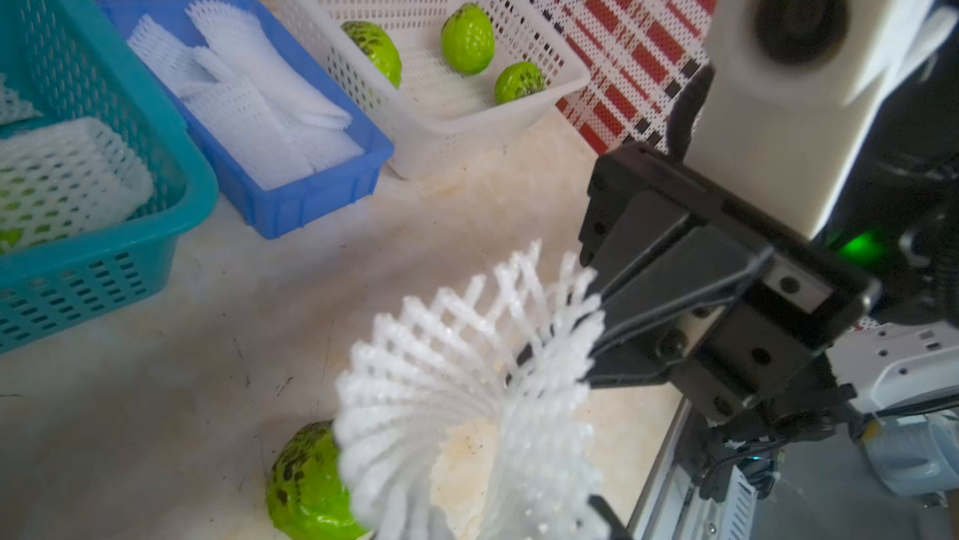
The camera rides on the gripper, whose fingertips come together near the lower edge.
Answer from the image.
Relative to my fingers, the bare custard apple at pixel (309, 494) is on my left.
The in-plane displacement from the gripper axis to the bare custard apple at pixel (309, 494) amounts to 10.1cm to the left and 8.0cm down.
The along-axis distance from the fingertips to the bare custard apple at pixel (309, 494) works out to 6.9cm.
